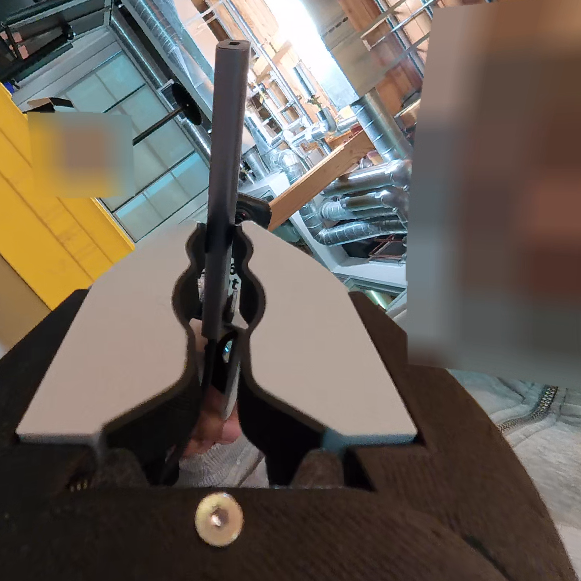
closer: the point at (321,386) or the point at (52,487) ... The point at (52,487)
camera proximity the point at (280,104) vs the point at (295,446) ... The point at (295,446)
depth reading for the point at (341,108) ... 293 centimetres
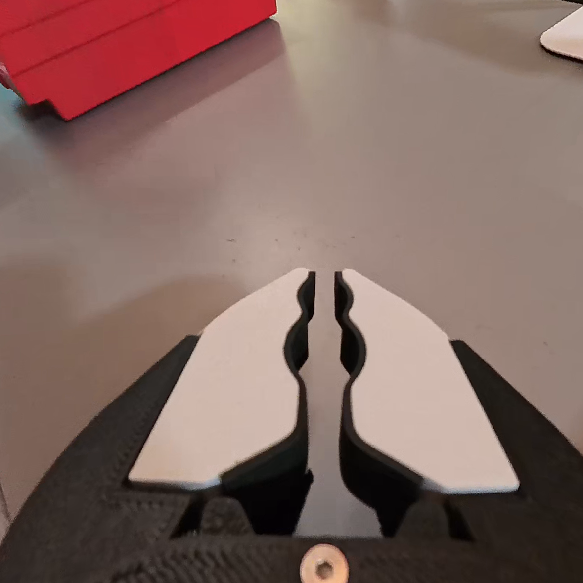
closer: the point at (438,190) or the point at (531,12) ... The point at (438,190)
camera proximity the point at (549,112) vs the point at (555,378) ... The point at (555,378)
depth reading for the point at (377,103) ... 33 centimetres
